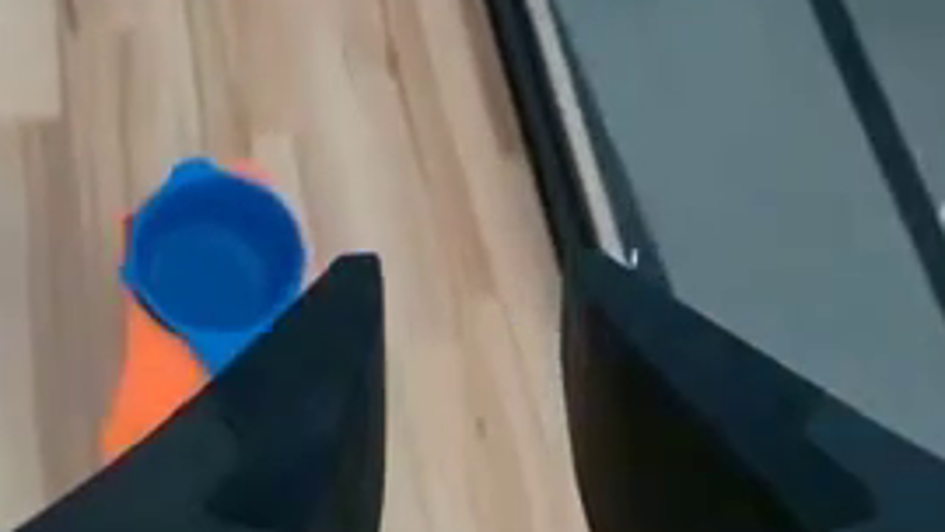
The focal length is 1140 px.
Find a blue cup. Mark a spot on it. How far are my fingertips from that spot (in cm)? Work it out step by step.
Where the fingertips would meet: pixel (484, 296), depth ≈ 10.9 cm
Blue cup: pixel (218, 250), depth ≈ 53.1 cm
Ahead = object depth - fingertip depth = 53.1 - 10.9 = 42.2 cm
Right of the fingertips ≈ -8.4 cm
Down from the fingertips ≈ 5.0 cm
Total distance = √(ahead² + right² + down²) = √(42.2² + (-8.4)² + 5.0²) = 43.3 cm
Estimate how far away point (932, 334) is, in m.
1.68
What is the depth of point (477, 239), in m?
0.62
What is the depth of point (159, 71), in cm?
61.5
